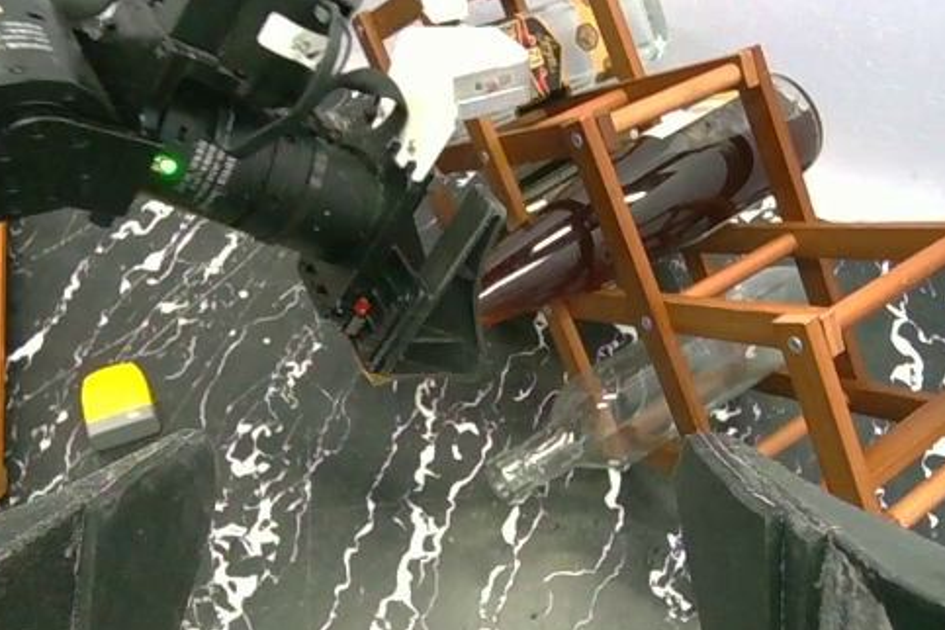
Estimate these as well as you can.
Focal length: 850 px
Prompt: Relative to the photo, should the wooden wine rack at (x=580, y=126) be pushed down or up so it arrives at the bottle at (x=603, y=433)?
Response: Down

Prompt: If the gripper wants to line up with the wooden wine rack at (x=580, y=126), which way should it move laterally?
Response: Right

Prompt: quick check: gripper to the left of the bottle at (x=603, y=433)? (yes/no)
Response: Yes

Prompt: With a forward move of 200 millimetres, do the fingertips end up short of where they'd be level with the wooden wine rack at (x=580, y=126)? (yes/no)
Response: Yes

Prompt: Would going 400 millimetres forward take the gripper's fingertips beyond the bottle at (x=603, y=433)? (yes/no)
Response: Yes

